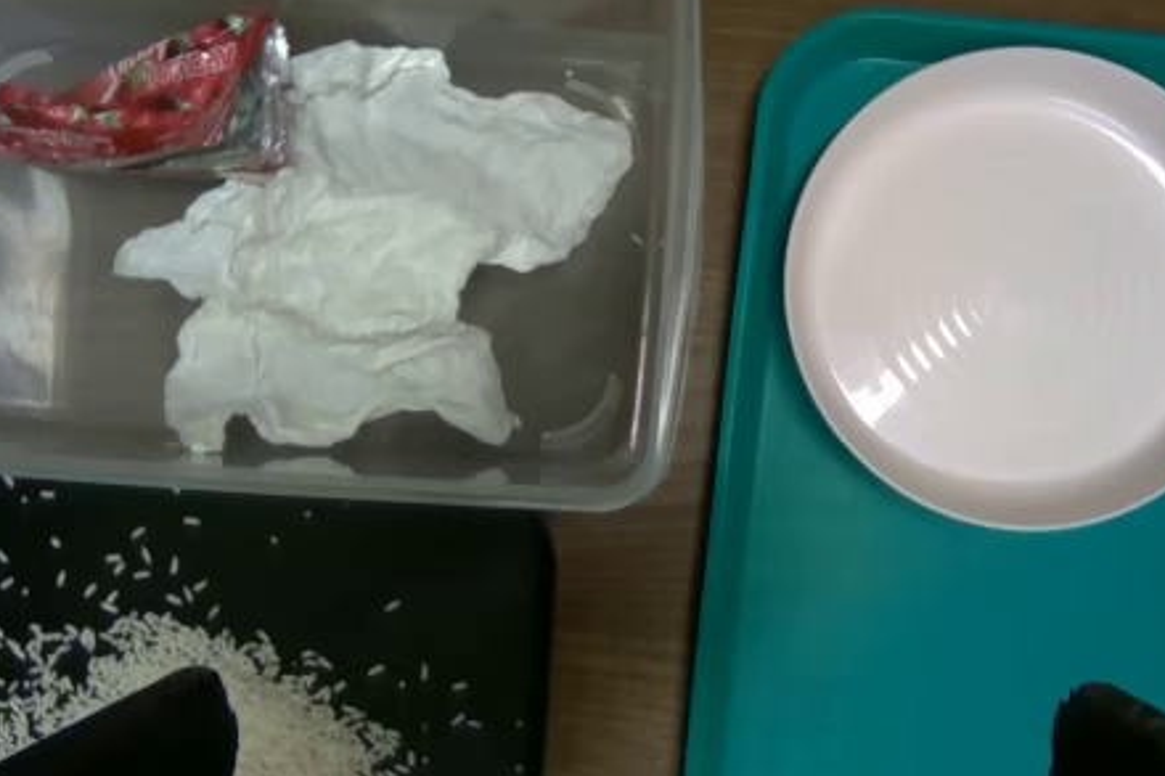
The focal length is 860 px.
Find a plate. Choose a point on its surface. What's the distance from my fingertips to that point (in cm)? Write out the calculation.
Where the fingertips would meet: pixel (640, 718), depth ~ 9.5 cm
Plate: pixel (1031, 247), depth ~ 34.8 cm
Forward = object depth - fingertip depth = 34.8 - 9.5 = 25.3 cm
Right of the fingertips ~ 15.6 cm
Down from the fingertips ~ -10.1 cm
Total distance = sqrt(forward**2 + right**2 + down**2) = sqrt(25.3**2 + 15.6**2 + (-10.1)**2) = 31.4 cm
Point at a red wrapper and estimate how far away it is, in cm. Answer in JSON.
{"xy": [178, 115], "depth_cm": 31.7}
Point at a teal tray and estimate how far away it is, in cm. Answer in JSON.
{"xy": [906, 626], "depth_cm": 34.7}
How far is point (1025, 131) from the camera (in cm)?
34.5
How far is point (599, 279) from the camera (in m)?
0.350
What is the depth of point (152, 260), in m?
0.330
